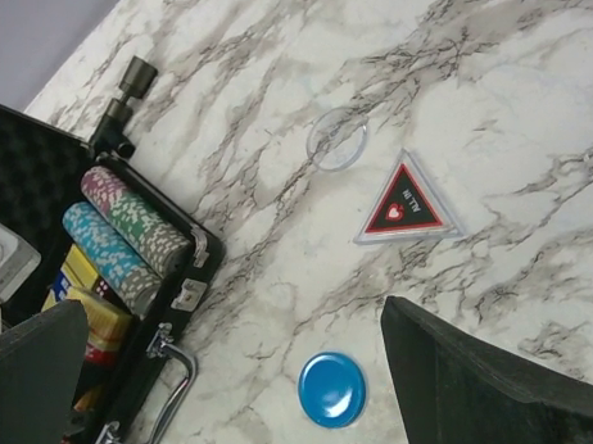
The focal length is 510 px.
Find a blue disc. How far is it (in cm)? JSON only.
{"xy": [331, 380], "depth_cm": 34.3}
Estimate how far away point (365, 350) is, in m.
0.34
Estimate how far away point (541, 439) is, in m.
0.07
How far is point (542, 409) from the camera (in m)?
0.07
